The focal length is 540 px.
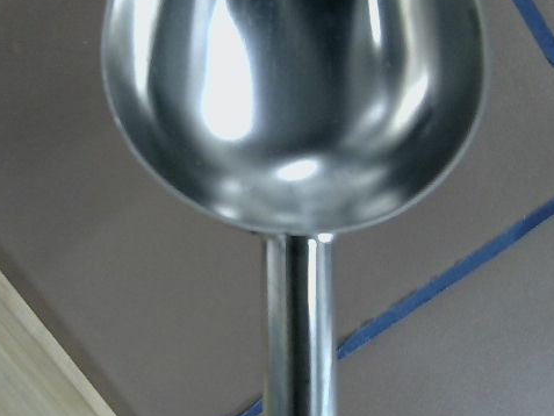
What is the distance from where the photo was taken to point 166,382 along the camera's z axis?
1.063 feet

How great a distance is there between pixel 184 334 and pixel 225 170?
21.4 cm

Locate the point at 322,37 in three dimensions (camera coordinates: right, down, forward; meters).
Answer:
(0.011, -0.042, 0.134)

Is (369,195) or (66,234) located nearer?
(369,195)

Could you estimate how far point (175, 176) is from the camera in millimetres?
134

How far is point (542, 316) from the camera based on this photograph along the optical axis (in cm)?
34.5

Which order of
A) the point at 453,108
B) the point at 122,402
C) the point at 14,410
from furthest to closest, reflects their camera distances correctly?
the point at 122,402, the point at 14,410, the point at 453,108

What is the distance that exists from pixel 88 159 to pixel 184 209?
0.062 m

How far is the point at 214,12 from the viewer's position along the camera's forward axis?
0.440ft

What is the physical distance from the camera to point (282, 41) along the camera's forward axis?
133mm

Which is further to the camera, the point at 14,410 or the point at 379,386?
the point at 379,386

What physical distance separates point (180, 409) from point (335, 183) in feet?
0.813

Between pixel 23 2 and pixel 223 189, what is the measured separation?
23.4 cm

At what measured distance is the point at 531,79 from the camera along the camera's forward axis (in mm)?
329

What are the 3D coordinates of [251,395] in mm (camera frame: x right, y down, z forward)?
(-16, 117, 331)

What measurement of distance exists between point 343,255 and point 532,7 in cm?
18.3

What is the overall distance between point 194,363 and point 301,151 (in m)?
0.229

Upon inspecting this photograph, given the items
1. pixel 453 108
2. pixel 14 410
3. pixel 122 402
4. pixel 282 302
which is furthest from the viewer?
pixel 122 402

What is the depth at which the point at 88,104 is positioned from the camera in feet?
0.994

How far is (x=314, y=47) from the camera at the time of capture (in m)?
0.133

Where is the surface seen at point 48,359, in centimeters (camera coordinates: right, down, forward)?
(-13.1, 8.7, 29.9)

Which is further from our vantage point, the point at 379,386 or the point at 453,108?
the point at 379,386

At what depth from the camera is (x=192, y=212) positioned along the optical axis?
0.316m
